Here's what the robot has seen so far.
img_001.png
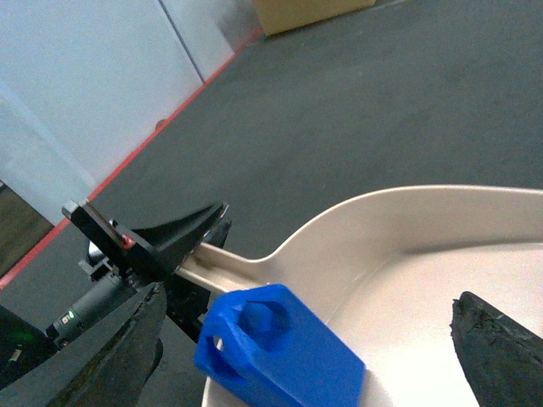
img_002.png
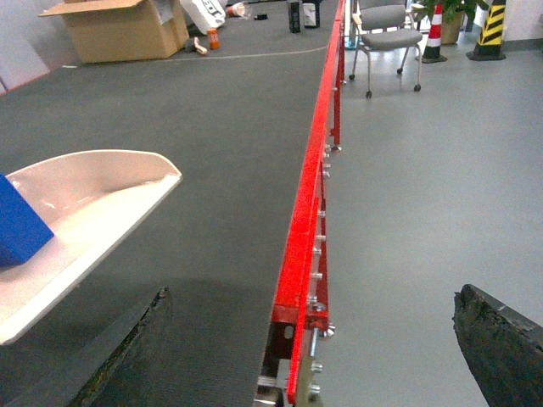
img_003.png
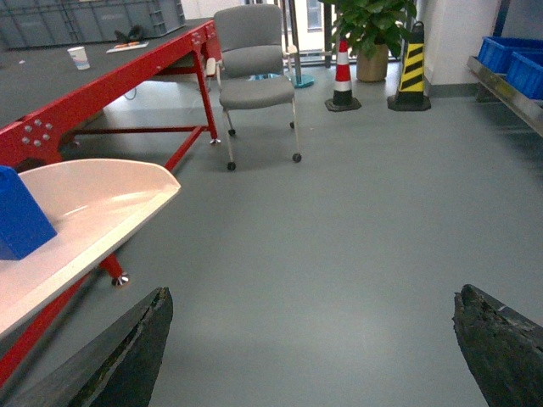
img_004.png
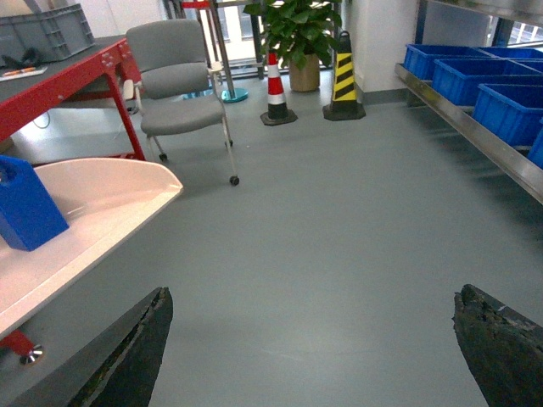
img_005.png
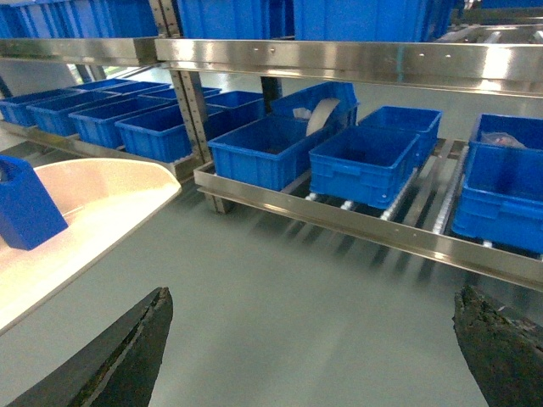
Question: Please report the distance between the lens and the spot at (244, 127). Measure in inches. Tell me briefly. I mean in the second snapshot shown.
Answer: Depth: 33.7 inches.

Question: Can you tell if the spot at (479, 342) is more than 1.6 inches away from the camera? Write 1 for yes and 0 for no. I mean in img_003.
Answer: 1

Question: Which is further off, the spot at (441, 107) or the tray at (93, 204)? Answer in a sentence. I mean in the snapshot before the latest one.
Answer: It's the spot at (441, 107).

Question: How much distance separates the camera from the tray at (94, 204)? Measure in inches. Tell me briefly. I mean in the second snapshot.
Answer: Close to 15.2 inches.

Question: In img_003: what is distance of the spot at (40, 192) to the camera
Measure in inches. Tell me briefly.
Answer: Close to 14.3 inches.

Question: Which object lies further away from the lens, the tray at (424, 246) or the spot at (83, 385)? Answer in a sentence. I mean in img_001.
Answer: The tray at (424, 246) is more distant.

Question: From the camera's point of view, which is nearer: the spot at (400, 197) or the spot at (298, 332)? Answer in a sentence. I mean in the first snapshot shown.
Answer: The spot at (298, 332) is nearer the lens.

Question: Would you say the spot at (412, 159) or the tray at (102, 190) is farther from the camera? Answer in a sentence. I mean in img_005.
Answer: The spot at (412, 159) is farther.

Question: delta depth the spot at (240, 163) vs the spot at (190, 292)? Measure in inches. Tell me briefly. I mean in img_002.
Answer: About 10.8 inches.

